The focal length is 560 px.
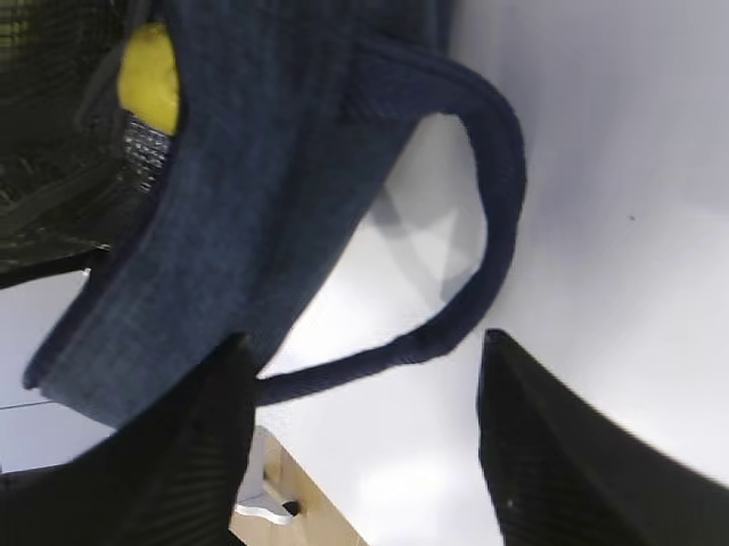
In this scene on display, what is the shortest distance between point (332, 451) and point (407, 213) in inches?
5.22

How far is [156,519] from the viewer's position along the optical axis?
6.7 cm

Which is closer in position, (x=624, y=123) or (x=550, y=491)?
(x=550, y=491)

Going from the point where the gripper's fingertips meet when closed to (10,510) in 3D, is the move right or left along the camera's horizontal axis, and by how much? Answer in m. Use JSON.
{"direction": "left", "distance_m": 0.038}

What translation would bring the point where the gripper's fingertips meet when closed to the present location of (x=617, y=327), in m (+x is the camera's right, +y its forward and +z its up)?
(0.077, 0.048, 0.003)

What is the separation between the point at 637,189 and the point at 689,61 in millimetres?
36

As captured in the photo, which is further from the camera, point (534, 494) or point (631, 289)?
point (631, 289)

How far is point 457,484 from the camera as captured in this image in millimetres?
221

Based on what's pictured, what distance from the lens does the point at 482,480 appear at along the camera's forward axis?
0.211 meters

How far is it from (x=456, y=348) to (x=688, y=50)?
4.95 inches

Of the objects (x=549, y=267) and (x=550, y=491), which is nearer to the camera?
(x=550, y=491)

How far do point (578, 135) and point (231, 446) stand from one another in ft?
0.459

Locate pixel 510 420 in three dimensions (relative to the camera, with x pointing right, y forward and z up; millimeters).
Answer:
(24, 95, -28)

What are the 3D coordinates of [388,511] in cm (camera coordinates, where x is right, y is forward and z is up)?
(1.0, 25.3, -11.7)

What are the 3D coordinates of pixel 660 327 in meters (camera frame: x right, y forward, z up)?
(0.083, 0.160, -0.021)

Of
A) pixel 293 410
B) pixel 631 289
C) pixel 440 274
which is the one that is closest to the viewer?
pixel 631 289

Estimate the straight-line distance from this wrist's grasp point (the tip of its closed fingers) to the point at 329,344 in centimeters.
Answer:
16.7

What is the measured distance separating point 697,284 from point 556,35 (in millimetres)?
90

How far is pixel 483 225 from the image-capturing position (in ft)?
0.685

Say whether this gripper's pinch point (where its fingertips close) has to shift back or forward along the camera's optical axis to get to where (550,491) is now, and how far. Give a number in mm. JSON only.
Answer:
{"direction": "back", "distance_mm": 44}

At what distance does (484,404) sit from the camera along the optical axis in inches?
4.32

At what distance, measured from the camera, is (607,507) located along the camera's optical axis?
2.44 inches

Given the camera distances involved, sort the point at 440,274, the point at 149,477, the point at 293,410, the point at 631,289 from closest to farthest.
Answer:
the point at 149,477, the point at 631,289, the point at 440,274, the point at 293,410

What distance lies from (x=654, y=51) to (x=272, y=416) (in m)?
0.271

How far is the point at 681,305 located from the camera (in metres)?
0.156

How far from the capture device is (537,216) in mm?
191

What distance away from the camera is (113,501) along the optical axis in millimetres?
63
